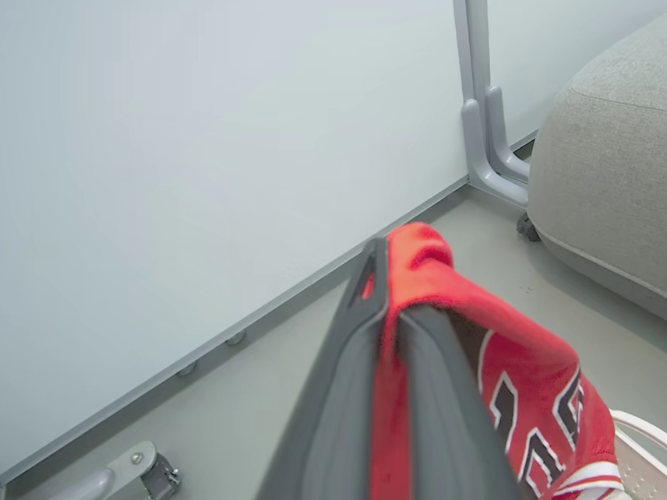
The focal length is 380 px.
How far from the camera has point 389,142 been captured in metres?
0.633

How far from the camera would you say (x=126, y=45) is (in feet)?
1.352

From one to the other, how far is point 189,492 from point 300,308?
0.319 m

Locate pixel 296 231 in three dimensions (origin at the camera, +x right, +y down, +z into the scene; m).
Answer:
(-0.058, -0.030, 0.626)

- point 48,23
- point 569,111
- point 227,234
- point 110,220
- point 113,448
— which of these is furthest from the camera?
point 113,448

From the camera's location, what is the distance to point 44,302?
0.494 metres

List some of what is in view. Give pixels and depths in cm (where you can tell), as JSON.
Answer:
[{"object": "pale wall panel", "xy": [153, 117], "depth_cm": 45.7}, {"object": "red cloth", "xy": [543, 390]}]

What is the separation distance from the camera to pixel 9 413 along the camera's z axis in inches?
21.04

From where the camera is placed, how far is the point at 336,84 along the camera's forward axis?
1.778 feet

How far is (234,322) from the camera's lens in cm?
64.8

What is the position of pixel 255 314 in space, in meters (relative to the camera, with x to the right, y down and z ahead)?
(-0.127, 0.107, 0.661)

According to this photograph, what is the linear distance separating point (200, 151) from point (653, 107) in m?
0.525

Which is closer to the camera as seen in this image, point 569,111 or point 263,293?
point 569,111

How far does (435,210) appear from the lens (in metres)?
0.819

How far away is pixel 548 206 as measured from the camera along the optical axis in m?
0.501

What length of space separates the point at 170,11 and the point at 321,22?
0.609 feet

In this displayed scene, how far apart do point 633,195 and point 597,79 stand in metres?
0.149

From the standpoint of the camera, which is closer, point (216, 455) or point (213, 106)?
point (213, 106)
